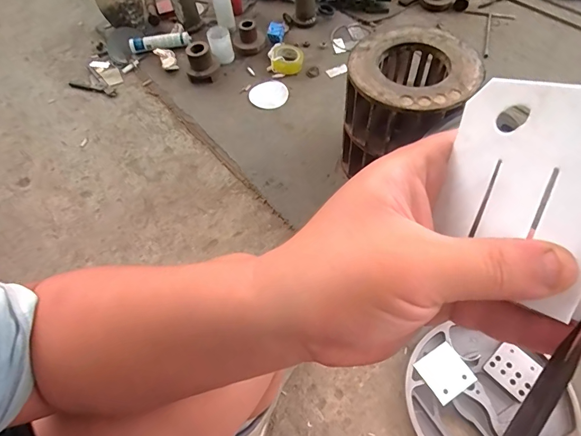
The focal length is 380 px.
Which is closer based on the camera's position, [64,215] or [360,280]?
[360,280]

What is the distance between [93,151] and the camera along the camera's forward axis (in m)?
1.238

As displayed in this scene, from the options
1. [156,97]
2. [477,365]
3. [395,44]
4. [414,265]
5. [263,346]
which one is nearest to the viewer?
[414,265]

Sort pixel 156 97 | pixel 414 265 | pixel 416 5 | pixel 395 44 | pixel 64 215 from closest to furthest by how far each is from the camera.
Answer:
pixel 414 265, pixel 395 44, pixel 64 215, pixel 156 97, pixel 416 5

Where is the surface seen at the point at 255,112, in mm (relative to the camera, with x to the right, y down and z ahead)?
(-117, -353, 1279)

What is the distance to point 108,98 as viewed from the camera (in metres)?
1.343

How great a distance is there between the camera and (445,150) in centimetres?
18.7

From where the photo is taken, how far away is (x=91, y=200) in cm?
112.7

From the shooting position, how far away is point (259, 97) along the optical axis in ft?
4.225

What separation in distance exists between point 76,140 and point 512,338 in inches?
53.89

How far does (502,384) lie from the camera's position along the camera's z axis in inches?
30.99

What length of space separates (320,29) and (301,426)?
1377 mm

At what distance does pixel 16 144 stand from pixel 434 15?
64.35 inches

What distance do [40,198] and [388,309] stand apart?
4.169 feet

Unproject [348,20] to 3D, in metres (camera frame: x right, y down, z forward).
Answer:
(0.225, -0.770, 1.486)

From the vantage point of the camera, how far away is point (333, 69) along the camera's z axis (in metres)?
1.355

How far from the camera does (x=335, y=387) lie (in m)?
0.823

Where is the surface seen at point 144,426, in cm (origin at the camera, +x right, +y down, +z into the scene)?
(-11.9, 16.9, 30.9)

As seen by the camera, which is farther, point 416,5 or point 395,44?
point 416,5

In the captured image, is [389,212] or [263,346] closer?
[389,212]

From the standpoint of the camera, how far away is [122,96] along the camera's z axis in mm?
1348

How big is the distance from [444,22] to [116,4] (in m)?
1.249

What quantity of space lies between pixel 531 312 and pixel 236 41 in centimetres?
141.7
